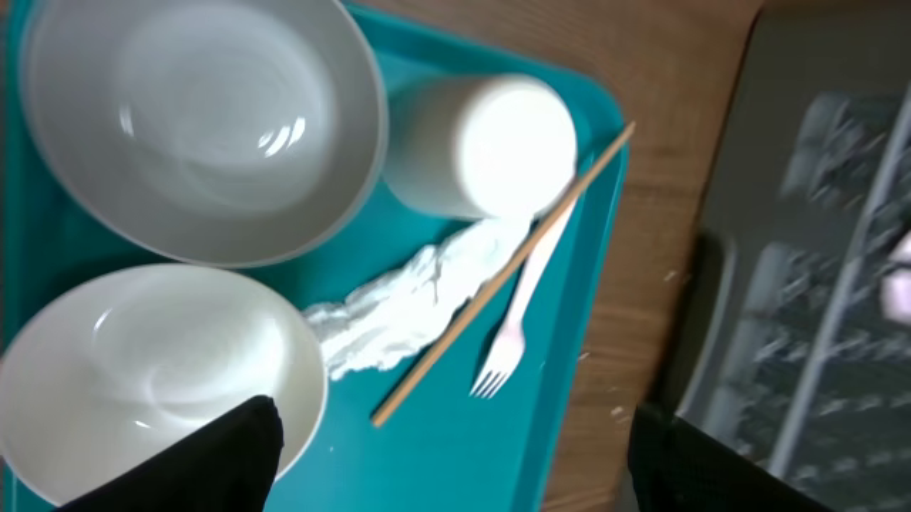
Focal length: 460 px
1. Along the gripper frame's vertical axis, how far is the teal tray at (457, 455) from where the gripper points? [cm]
down 18.9 cm
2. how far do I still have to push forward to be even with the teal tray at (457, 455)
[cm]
approximately 15.3 cm
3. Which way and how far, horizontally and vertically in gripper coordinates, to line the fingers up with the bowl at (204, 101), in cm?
left 11.2 cm and up 4.5 cm
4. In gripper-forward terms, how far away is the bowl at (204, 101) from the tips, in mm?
approximately 142 mm
